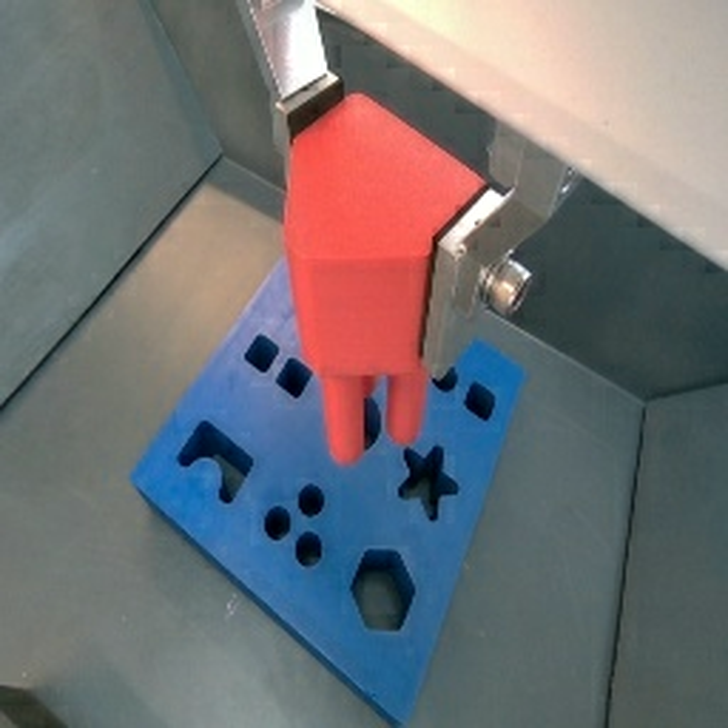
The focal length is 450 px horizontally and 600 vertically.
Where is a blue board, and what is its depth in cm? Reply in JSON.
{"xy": [359, 561], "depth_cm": 30.9}
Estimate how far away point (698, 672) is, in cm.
29.6
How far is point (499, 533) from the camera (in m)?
0.37
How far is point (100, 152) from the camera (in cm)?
44.5
